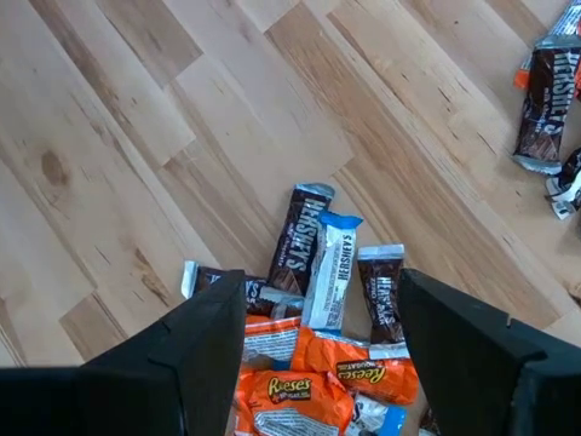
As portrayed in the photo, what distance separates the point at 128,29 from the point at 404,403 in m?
0.350

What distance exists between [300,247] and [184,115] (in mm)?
138

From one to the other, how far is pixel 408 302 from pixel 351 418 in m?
0.173

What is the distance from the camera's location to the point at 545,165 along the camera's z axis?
257mm

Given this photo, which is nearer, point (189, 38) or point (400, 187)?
point (400, 187)

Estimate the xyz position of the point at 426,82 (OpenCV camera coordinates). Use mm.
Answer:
(97, -96, 281)

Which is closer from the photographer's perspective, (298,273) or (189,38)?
(298,273)

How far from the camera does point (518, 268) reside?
0.264m

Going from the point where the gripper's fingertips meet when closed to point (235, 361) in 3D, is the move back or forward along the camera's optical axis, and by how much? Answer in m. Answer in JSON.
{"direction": "back", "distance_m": 0.018}

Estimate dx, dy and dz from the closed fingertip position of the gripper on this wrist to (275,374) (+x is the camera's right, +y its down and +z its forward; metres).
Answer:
(-0.021, 0.085, 0.150)

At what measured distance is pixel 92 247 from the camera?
0.309 meters

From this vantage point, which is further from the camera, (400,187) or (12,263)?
(12,263)

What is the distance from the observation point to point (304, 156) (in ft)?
0.950

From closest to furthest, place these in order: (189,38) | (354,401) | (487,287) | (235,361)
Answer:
1. (235,361)
2. (354,401)
3. (487,287)
4. (189,38)

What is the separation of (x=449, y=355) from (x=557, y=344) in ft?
0.063

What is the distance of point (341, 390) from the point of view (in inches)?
9.61

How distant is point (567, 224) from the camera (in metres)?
0.261

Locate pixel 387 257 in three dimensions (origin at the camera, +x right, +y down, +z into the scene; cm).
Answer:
(6.6, 2.7, 26.6)

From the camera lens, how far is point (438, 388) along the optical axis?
8.3 centimetres

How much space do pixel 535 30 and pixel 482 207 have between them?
5.10 inches

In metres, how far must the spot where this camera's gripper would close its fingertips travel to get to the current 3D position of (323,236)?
0.158

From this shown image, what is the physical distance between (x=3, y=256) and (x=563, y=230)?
16.68 inches

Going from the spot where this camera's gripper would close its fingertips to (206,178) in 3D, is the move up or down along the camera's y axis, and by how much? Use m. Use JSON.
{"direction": "up", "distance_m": 0.049}

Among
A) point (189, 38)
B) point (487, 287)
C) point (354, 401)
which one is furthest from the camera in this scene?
point (189, 38)

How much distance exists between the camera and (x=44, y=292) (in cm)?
31.2

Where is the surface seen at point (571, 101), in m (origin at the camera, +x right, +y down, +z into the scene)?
(0.191, -0.079, 0.264)

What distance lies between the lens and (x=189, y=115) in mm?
304
